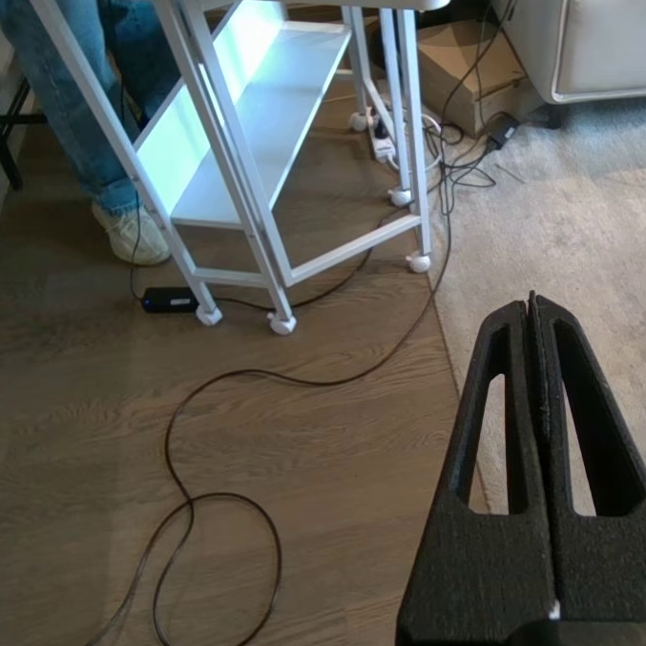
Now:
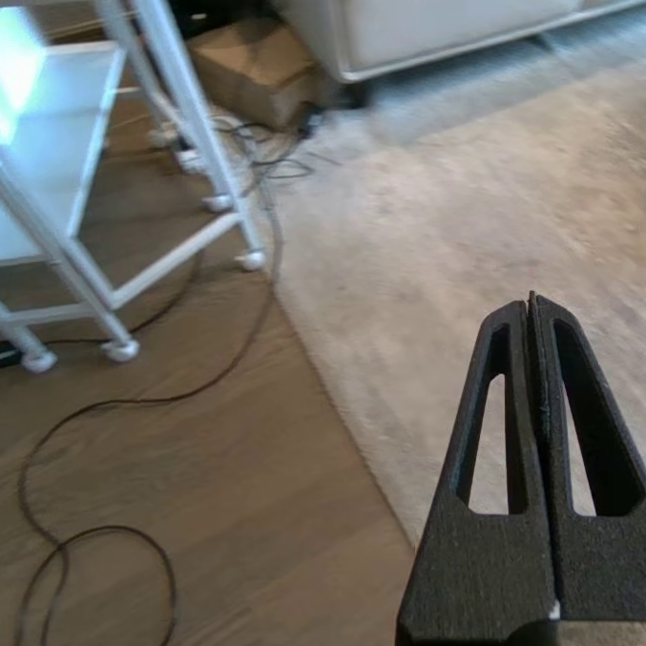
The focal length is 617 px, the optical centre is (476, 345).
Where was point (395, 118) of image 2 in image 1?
[589, 147]
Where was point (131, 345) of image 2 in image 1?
[291, 321]
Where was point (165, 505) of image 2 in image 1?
[289, 487]
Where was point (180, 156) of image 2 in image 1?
[375, 143]
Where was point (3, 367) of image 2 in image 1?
[178, 313]
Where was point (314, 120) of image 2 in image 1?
[508, 133]
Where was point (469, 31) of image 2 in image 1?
out of view
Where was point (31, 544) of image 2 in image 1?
[166, 489]
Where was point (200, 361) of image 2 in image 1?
[351, 352]
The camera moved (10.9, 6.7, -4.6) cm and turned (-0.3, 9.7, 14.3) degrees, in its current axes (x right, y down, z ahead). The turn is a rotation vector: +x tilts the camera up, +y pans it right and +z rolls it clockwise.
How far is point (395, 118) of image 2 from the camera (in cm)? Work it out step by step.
Same point in image 1: (589, 147)
Lens distortion: small
With the camera's turn undone = (589, 147) rotated by (0.3, -9.7, -14.3) degrees = (432, 137)
Shift in x = 432 - 395 = 37 px
Pixels from centre = 432 - 476 = -44 px
Depth = (focal length * move right - pixels from centre * move ahead) / shift = (617 * 10.9 - (-44) * (-4.6)) / 37 = (6725.3 - 202.4) / 37 = 6522.9 / 37 = 176.3 cm
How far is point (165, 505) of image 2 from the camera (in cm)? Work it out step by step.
Same point in image 1: (289, 487)
Lens distortion: small
With the camera's turn undone = (289, 487) rotated by (0.3, -9.7, -14.3) degrees = (214, 550)
Shift in x = 214 - 165 = 49 px
Pixels from centre = 214 - 476 = -262 px
Depth = (focal length * move right - pixels from centre * move ahead) / shift = (617 * 10.9 - (-262) * (-4.6)) / 49 = (6725.3 - 1205.2) / 49 = 5520.1 / 49 = 112.7 cm
